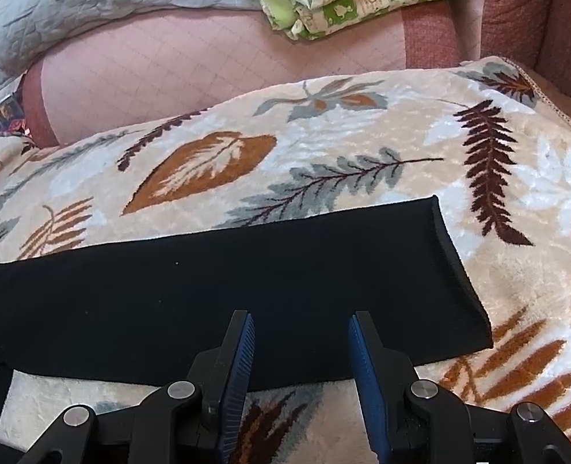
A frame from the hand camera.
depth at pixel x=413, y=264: 18.4 cm
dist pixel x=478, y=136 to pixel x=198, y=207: 27.6 cm
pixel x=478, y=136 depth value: 30.6 cm
